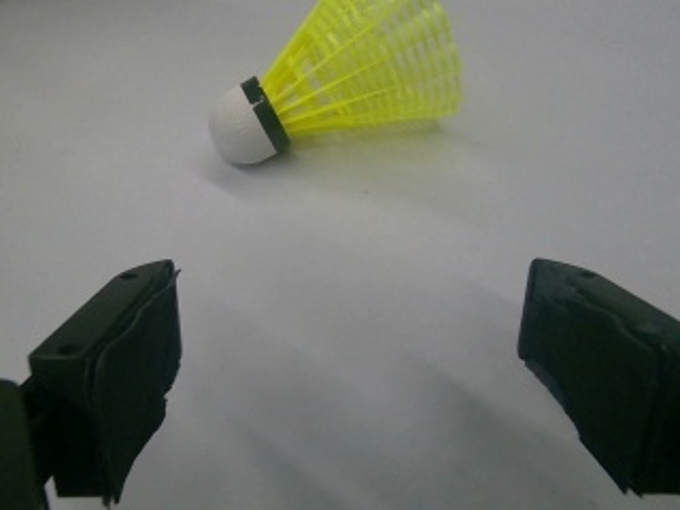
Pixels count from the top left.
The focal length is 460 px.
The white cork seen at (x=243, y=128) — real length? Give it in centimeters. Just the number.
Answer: 2.4
